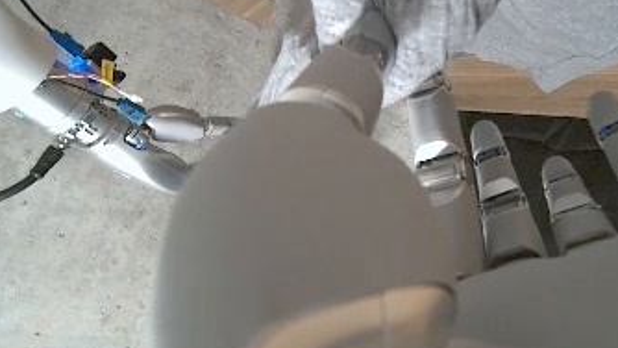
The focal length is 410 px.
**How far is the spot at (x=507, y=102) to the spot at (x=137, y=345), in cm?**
The distance separating the spot at (x=507, y=102) and the spot at (x=137, y=345) is roughly 90.8 cm.

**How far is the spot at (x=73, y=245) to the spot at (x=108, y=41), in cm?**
The distance separating the spot at (x=73, y=245) and the spot at (x=108, y=41) is roughly 37.7 cm.

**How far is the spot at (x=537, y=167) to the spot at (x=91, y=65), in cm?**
The distance separating the spot at (x=537, y=167) and the spot at (x=91, y=65) is roughly 68.9 cm.

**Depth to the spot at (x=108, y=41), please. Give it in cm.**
The camera sees the spot at (x=108, y=41) at a depth of 90.7 cm.

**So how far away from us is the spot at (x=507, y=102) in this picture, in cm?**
The distance from the camera to the spot at (x=507, y=102) comes out to 73.0 cm.

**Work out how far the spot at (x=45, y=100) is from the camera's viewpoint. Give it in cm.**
The depth of the spot at (x=45, y=100) is 42.6 cm.

